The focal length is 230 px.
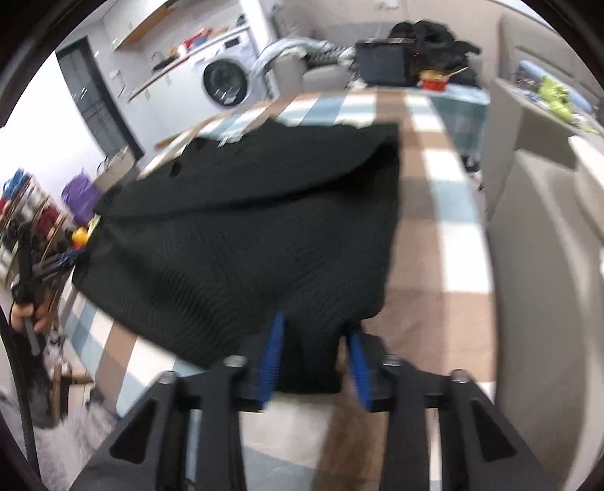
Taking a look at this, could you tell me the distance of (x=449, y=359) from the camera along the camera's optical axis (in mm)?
121

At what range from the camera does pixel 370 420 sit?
11.0 cm

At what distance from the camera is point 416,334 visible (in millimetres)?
138

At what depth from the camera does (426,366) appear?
0.402ft

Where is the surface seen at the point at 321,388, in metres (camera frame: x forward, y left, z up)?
(0.123, -0.006, -0.077)

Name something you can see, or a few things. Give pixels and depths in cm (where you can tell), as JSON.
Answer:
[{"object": "grey sofa", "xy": [544, 264]}, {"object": "red bowl", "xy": [433, 83], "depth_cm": 63.1}]

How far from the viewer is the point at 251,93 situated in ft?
5.551

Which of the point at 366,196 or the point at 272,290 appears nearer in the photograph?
the point at 272,290

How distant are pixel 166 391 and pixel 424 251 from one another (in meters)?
0.191

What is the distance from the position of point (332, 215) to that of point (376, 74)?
971mm

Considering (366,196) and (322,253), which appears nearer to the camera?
(322,253)

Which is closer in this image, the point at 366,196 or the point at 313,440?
the point at 313,440

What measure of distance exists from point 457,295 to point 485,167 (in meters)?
0.816

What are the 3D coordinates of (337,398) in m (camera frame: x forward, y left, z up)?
(0.124, -0.016, -0.086)

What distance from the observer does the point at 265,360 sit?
0.081 m

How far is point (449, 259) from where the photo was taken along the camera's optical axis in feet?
0.536

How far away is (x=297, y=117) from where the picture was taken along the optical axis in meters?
0.409

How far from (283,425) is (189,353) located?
89mm
